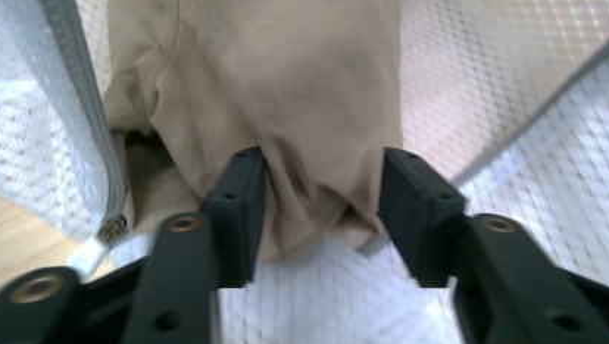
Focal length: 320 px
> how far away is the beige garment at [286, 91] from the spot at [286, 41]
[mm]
13 mm.
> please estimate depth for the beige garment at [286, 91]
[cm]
8.5 cm.
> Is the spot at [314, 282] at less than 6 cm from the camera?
Nope.
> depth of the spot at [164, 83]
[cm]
9.5 cm.
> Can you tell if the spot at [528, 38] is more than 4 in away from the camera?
Yep.
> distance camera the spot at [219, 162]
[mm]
99 mm.
